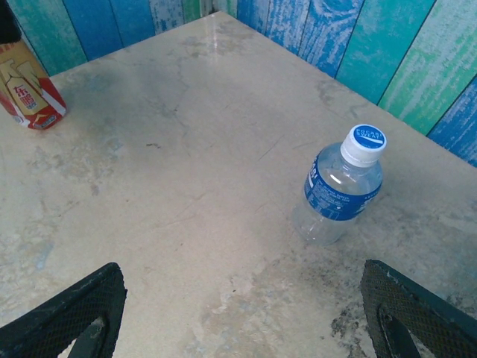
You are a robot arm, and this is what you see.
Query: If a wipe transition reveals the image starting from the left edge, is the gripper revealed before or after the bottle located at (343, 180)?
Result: before
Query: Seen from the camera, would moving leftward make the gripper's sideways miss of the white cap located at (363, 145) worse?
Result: yes
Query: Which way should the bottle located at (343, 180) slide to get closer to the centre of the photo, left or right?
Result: left
